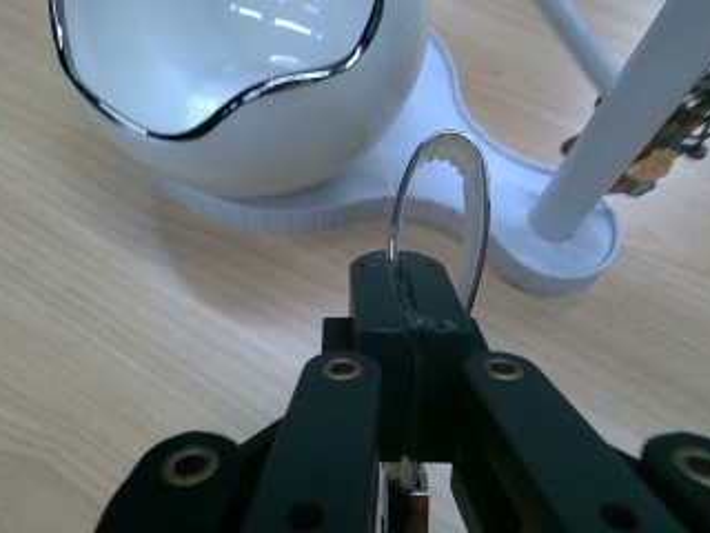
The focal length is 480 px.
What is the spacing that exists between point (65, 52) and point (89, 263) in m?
0.08

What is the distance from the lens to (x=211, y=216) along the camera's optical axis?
0.707 feet

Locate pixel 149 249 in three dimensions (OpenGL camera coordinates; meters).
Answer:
(-0.089, 0.007, -0.208)

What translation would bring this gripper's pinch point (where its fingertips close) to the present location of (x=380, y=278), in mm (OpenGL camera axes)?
(-3, 4, 2)

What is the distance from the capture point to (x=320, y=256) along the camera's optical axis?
21.0cm

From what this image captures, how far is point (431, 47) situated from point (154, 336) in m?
0.20

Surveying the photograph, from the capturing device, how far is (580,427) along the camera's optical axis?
0.200ft

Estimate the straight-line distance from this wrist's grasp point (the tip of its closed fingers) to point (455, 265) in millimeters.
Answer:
106

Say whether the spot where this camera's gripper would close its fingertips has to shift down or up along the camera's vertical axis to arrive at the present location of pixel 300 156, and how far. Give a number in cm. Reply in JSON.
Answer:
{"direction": "up", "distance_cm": 4.2}

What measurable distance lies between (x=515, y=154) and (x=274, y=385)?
16.4 cm

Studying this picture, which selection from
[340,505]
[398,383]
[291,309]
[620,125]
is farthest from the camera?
[291,309]

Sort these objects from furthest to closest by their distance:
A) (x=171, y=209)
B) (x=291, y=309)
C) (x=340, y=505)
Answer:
(x=171, y=209) → (x=291, y=309) → (x=340, y=505)

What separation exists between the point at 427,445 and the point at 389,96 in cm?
11.8

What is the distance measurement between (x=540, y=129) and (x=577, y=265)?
9.0 centimetres

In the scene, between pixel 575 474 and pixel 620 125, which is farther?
pixel 620 125

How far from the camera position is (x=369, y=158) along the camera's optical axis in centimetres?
21.9

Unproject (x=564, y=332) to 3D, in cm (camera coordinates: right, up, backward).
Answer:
(8.7, -2.7, -19.9)

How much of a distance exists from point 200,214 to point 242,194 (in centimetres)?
5.4

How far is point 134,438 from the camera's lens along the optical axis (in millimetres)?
171

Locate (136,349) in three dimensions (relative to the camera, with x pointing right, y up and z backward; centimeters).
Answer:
(-8.5, -3.2, -18.7)

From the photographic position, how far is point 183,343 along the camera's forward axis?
0.19 meters

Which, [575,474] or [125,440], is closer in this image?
[575,474]

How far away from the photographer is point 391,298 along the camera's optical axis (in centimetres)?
9.5

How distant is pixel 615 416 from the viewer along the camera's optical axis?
7.22 inches

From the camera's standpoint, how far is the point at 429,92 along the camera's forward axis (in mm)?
242

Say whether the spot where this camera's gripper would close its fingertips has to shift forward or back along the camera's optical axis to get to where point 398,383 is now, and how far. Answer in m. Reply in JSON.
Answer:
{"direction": "back", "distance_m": 0.029}

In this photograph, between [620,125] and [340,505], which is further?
[620,125]
